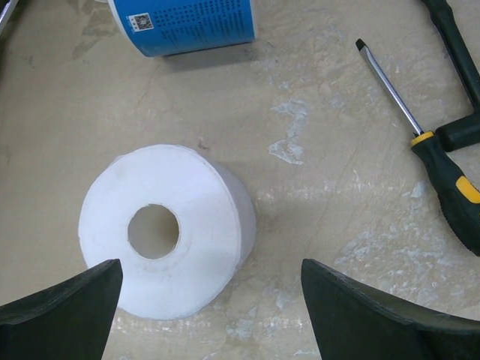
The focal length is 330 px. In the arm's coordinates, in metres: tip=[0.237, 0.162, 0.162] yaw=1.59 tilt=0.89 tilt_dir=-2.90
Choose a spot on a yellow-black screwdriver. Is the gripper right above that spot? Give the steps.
Yellow-black screwdriver: at (469, 213)
Going straight down, the gripper lands at: (231, 254)
Gap right in the image ≈ 0.161 m
Gap up in the image ≈ 0.024 m
Image right, in the arm's axes = (cos(yaw), sin(yaw)) = (cos(1.59), sin(1.59)) = (-0.019, 1.000)
Image up, in the arm's axes = (-sin(yaw), cos(yaw)) = (-1.000, -0.019)
Move = gap right * image right + gap up * image up = 0.161 * (-0.019, 1.000) + 0.024 * (-1.000, -0.019) = (-0.027, 0.161) m
Goal = tip + move = (0.237, 0.162) + (-0.027, 0.161) = (0.210, 0.323) m
Length of the move = sqrt((-0.027)^2 + 0.161^2) = 0.163 m
Lined up (within 0.02 m)? 0.163 >= 0.02, so no
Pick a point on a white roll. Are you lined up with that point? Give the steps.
White roll: at (160, 178)
Going straight down, the gripper lands at: (231, 254)
Gap right in the image ≈ -0.044 m
Gap up in the image ≈ 0.047 m
Image right, in the arm's axes = (cos(yaw), sin(yaw)) = (cos(1.59), sin(1.59)) = (-0.019, 1.000)
Image up, in the arm's axes = (-sin(yaw), cos(yaw)) = (-1.000, -0.019)
Move = gap right * image right + gap up * image up = -0.044 * (-0.019, 1.000) + 0.047 * (-1.000, -0.019) = (-0.046, -0.045) m
Goal = tip + move = (0.237, 0.162) + (-0.046, -0.045) = (0.191, 0.117) m
Length of the move = sqrt((-0.046)^2 + (-0.045)^2) = 0.064 m
Lined up (within 0.02 m)? 0.064 >= 0.02, so no
